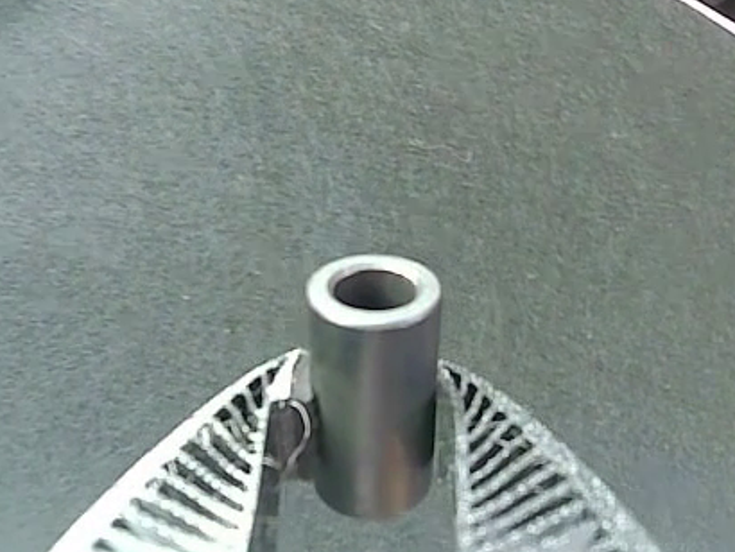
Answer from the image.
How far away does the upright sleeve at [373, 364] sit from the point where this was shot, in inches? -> The camera is 4.1 inches from the upright sleeve at [373, 364].
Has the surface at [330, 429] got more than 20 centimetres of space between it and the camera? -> no
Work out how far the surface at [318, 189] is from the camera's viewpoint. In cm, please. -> The surface at [318, 189] sits about 25.9 centimetres away.
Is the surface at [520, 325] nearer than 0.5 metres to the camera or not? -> yes
